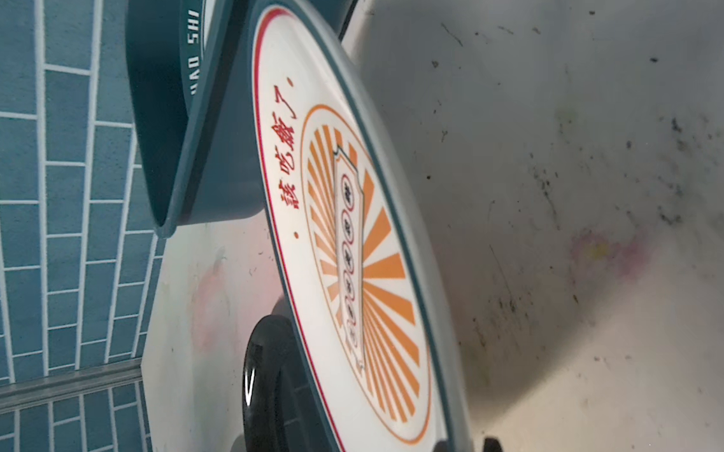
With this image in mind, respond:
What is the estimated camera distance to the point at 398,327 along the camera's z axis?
137 mm

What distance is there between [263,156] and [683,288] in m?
0.18

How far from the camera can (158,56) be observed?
17.70 inches

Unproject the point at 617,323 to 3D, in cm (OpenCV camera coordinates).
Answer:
(8.3, 3.0, 12.5)

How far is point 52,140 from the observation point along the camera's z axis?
1.896 feet

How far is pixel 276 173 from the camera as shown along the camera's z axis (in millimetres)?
211

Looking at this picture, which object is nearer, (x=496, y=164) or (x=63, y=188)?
(x=496, y=164)

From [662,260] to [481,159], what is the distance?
0.08 m

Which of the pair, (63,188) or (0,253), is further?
(0,253)

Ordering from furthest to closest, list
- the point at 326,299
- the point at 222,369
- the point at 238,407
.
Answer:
the point at 222,369, the point at 238,407, the point at 326,299

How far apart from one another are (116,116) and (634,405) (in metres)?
0.61

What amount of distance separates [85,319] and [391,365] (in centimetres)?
82.7

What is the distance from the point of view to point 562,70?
13.9cm

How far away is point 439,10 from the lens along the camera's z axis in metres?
0.19

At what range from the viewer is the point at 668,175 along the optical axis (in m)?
0.11

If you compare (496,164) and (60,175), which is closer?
(496,164)

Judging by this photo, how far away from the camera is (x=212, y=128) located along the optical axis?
26.9cm

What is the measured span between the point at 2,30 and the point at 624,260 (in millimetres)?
567

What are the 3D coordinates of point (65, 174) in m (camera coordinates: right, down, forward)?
(-0.345, -0.060, 0.616)

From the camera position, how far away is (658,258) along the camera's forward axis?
0.373ft

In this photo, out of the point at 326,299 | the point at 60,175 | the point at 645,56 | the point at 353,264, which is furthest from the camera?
the point at 60,175

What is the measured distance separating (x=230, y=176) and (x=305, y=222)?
0.406ft

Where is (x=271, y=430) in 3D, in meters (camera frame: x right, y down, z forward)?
(-0.064, 0.147, 0.359)
